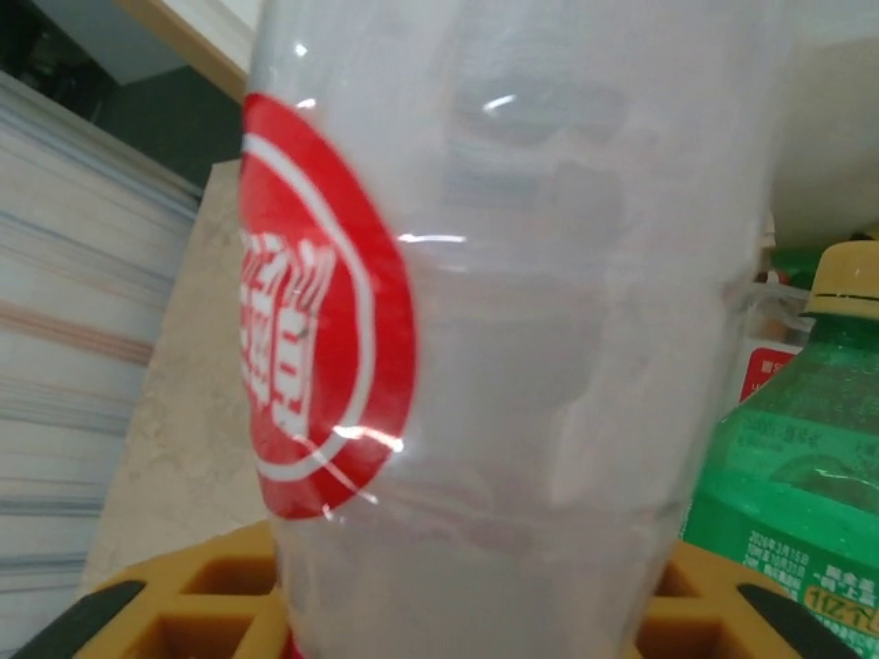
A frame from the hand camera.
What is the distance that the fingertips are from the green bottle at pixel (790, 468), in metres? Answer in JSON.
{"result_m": 0.072}
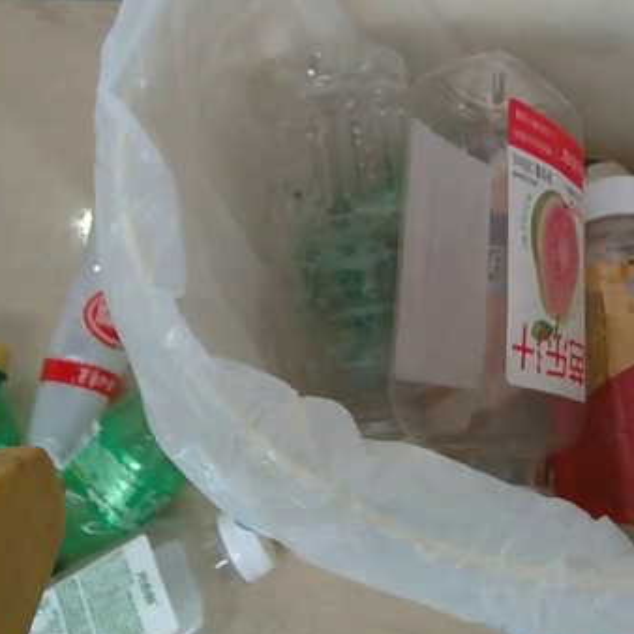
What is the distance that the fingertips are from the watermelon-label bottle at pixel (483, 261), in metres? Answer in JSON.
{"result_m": 0.150}
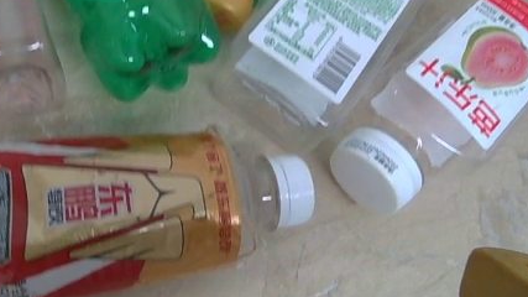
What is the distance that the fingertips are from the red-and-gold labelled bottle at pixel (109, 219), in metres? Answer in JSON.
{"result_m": 0.077}
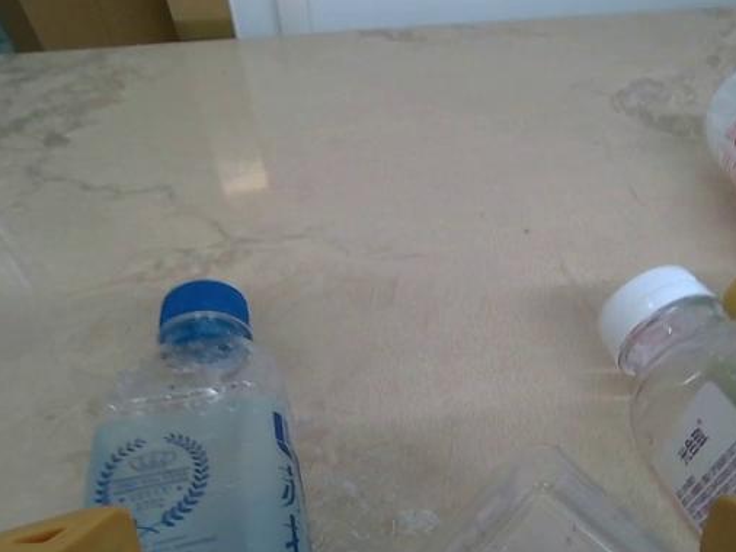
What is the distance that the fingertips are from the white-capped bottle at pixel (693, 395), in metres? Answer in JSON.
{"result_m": 0.114}
